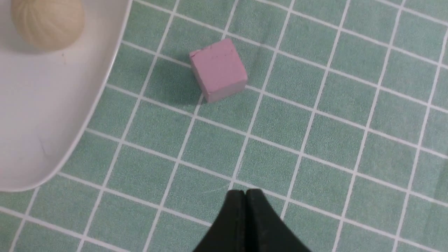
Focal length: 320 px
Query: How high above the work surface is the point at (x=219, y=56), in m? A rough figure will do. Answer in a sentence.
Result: Relative to the work surface, the height of the point at (x=219, y=56) is 0.04 metres.
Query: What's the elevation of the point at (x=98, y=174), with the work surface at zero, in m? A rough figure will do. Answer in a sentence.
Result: Measured up from the work surface, the point at (x=98, y=174) is at 0.00 metres.
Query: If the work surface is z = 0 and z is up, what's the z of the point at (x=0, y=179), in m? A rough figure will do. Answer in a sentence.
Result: Measured up from the work surface, the point at (x=0, y=179) is at 0.02 metres.
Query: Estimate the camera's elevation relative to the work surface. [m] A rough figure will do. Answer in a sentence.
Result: The camera is 0.27 metres above the work surface.
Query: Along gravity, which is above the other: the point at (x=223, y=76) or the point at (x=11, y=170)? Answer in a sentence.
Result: The one that's higher is the point at (x=223, y=76).
